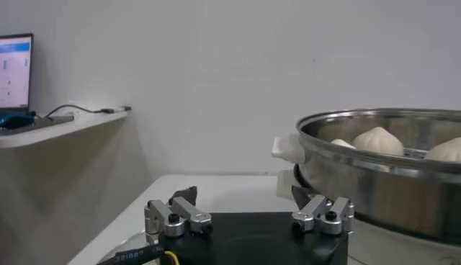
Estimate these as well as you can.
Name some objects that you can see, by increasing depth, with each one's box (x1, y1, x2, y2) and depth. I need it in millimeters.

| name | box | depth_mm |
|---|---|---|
| stainless steel steamer pot | [297, 109, 461, 244] | 205 |
| white steamed bun | [352, 127, 404, 156] | 372 |
| blue computer mouse | [0, 113, 35, 130] | 512 |
| laptop | [0, 33, 73, 135] | 730 |

